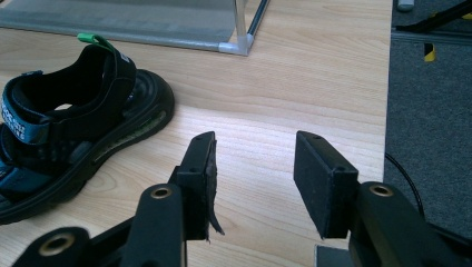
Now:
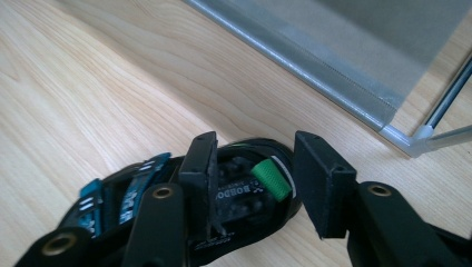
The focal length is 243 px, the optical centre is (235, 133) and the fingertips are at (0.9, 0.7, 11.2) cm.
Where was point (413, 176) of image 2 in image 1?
[253, 65]
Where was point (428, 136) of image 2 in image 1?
[251, 41]
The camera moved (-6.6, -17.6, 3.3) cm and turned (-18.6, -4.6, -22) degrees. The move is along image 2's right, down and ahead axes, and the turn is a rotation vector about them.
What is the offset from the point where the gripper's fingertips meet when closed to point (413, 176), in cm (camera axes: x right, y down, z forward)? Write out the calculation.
Match in image 1: (253, 65)
Lens distortion: small
Without the rotation = (253, 65) rotated by (18.6, 4.6, 22) degrees = (322, -13)
Disparity in y = -13 - 176 = -189 px
Pixels from centre = -13 - 133 = -146 px
Depth = (focal length * move down - pixels from centre * move ahead) / disparity = (243 * (-17.6) - (-146) * 3.3) / (-189) = (-4276.8 - (-481.8)) / (-189) = -3795 / (-189) = 20.1 cm
Right of the camera ~ 14.9 cm
Down from the camera ~ 3.6 cm
From the fingertips = (right, down, depth) - fingertips = (14.9, 3.6, 20.1) - (0.9, 0.7, 11.2) = (14.0, 2.9, 8.9) cm
Would closing now pinch that exact spot? no
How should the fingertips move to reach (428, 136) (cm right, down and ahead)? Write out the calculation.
Match in image 1: (251, 41)
Lens distortion: small
Without the rotation = (251, 41) rotated by (18.6, 4.6, 22) degrees = (334, -45)
Disparity in y = -45 - 136 = -181 px
Pixels from centre = -45 - 133 = -178 px
Depth = (focal length * move down - pixels from centre * move ahead) / disparity = (243 * (-17.6) - (-178) * 3.3) / (-181) = (-4276.8 - (-587.4)) / (-181) = -3689.4 / (-181) = 20.4 cm
Right of the camera ~ 16.4 cm
Down from the camera ~ 0.3 cm
From the fingertips = (right, down, depth) - fingertips = (16.4, 0.3, 20.4) - (0.9, 0.7, 11.2) = (15.5, -0.4, 9.2) cm
Would closing now pinch that exact spot? no
